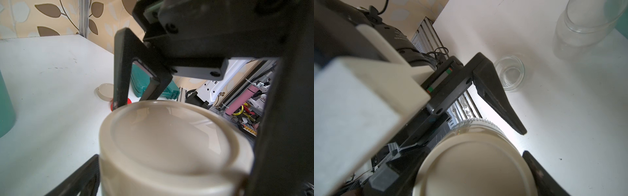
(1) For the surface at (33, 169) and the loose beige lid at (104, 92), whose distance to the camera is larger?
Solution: The loose beige lid at (104, 92)
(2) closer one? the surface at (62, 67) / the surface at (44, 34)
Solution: The surface at (62, 67)
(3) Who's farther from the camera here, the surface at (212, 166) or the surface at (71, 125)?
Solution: The surface at (71, 125)
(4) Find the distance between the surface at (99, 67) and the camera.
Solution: 51.7 centimeters
